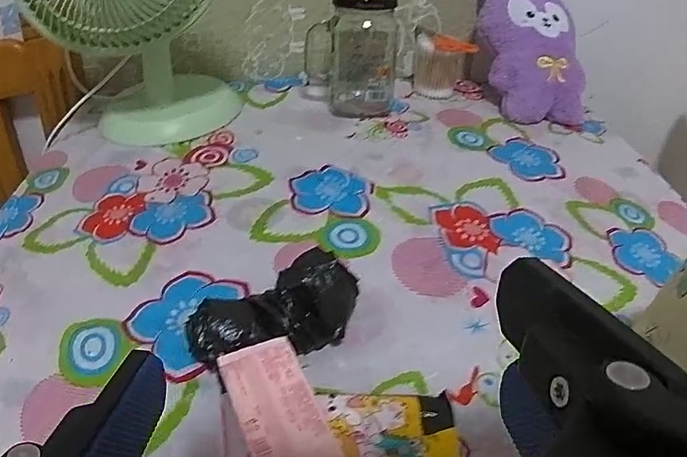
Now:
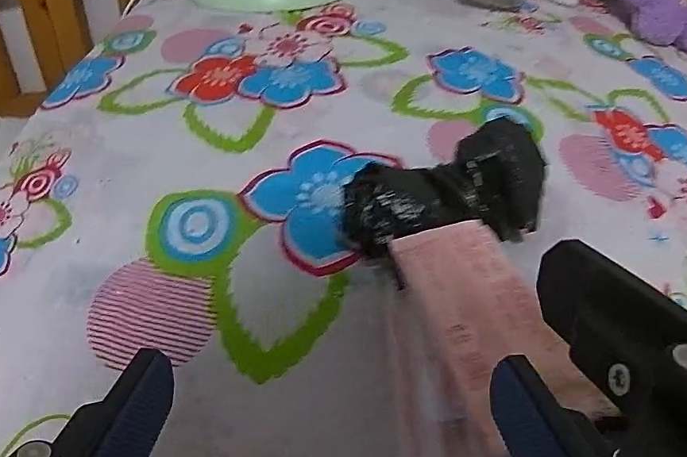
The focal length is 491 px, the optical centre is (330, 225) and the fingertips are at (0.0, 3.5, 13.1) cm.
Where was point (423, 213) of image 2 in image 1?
[243, 334]
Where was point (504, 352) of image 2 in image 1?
[283, 437]
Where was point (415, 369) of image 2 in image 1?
[232, 448]
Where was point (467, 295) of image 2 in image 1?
[263, 397]
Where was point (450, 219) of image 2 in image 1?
[263, 337]
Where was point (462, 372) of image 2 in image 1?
[253, 451]
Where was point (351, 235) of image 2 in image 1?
[195, 353]
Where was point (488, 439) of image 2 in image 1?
out of view
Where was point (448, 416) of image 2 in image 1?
out of view
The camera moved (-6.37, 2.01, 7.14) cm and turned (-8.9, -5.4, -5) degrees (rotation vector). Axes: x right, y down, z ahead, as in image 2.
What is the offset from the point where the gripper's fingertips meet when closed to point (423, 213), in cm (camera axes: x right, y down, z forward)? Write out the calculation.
Same point in image 1: (243, 334)
Lens distortion: small
Without the rotation = (243, 334) rotated by (8.9, 5.4, 5) degrees = (286, 250)
Shift in x = 286 − 423 = -137 px
Pixels from centre = 286 − 330 = -44 px
Depth = (focal length × move right − pixels from centre × move ahead) ÷ shift = (491 × (-6.37) − (-44) × 7.14) ÷ (-137) = (-3127.67 − (-314.16)) ÷ (-137) = -2813.51 ÷ (-137) = 20.5 cm
Right of the camera = (x − centre x) × depth ÷ focal length = (423 − 330) × 20.5 ÷ 491 = 3.9 cm
Down from the camera = (y − centre y) × depth ÷ focal length = (213 − 225) × 20.5 ÷ 491 = -0.5 cm
Offset = (right, down, depth) − fingertips = (3.9, -0.5, 20.5) − (0.0, 3.5, 13.1) = (3.9, -4.0, 7.4) cm
Is that point where the fingertips would close? no
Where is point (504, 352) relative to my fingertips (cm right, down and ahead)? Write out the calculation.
Same point in image 1: (283, 437)
Lens distortion: too large to triangulate
Depth by eye ≈ 14.6 cm
Right of the camera ≈ 5.6 cm
Down from the camera ≈ 4.1 cm
Offset = (right, down, depth) − fingertips = (5.6, 4.1, 14.6) − (0.0, 3.5, 13.1) = (5.6, 0.6, 1.5) cm
Is that point where the fingertips would close? no
